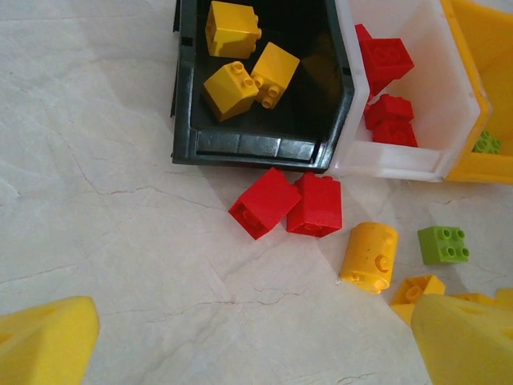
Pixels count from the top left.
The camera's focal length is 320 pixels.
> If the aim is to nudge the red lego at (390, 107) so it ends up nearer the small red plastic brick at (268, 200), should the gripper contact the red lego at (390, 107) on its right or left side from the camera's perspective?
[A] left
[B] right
[B] right
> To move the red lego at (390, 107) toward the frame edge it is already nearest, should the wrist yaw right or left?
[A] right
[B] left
[B] left
